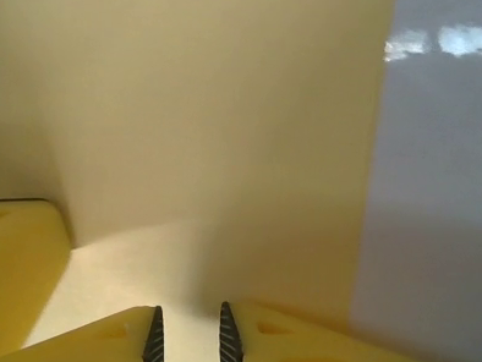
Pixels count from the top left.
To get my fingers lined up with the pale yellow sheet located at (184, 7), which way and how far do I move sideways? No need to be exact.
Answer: left 2 mm
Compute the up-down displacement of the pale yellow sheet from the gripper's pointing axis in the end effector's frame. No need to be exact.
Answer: up 57 mm
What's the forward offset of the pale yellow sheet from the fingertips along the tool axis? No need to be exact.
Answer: 19 mm
